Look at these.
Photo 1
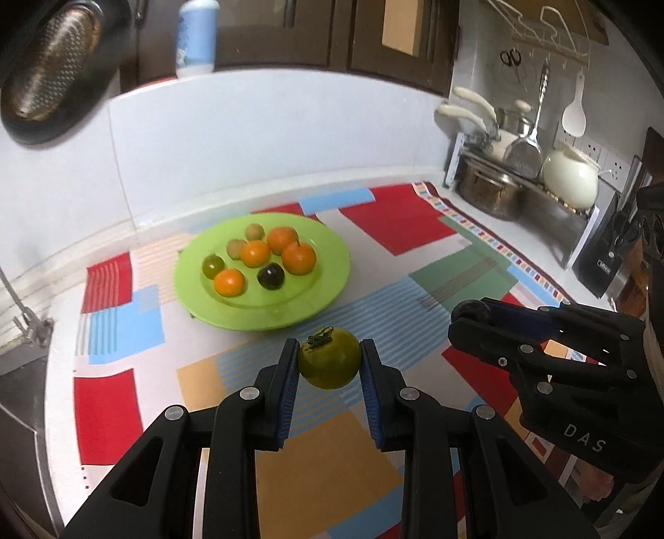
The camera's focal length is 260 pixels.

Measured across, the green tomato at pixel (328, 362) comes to 29 mm.
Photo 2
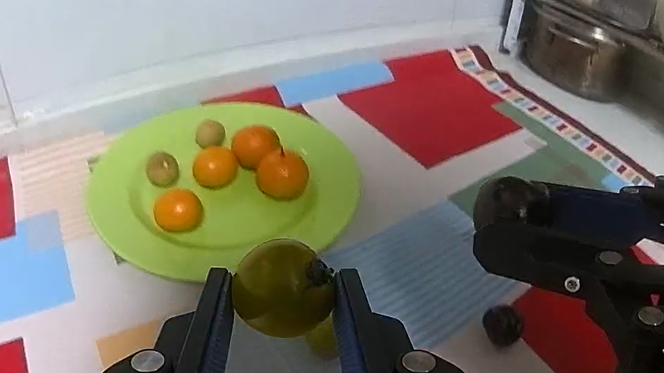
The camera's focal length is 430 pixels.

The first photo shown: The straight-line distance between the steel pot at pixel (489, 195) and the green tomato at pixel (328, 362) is 602 mm.
